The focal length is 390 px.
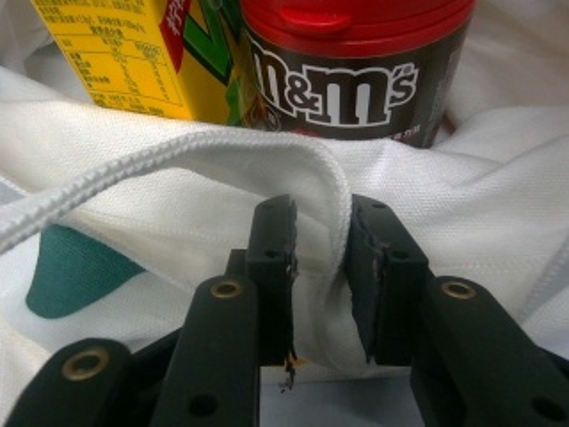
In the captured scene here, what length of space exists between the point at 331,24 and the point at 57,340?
0.104 m

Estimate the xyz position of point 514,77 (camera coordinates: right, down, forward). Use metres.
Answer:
(0.091, -0.054, 0.153)

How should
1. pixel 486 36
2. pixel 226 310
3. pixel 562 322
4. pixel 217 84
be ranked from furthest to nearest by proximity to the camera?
1. pixel 486 36
2. pixel 217 84
3. pixel 562 322
4. pixel 226 310

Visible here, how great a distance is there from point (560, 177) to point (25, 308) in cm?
15.2

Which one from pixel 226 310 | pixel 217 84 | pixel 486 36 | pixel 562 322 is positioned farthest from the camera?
pixel 486 36

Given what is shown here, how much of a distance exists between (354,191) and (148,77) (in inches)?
2.62

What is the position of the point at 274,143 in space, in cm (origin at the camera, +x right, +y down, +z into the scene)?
(-0.2, -1.5, 8.2)

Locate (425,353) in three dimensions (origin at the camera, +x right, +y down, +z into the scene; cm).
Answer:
(2.5, 2.5, 6.9)

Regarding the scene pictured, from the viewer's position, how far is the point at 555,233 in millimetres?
93

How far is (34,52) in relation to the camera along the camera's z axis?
7.89 inches

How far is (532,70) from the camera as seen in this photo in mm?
152

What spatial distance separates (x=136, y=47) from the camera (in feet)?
0.337

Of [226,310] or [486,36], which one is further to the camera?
[486,36]

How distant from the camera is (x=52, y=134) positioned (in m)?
0.102

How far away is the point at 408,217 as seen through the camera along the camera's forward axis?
0.097 m

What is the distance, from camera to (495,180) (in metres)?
0.104

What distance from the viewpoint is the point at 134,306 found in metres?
0.101

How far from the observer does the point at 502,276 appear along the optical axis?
0.089 metres

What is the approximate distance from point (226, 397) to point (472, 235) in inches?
2.91

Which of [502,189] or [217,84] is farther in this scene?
[217,84]

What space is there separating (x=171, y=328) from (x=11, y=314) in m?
0.048

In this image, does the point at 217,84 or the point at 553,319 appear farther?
the point at 217,84
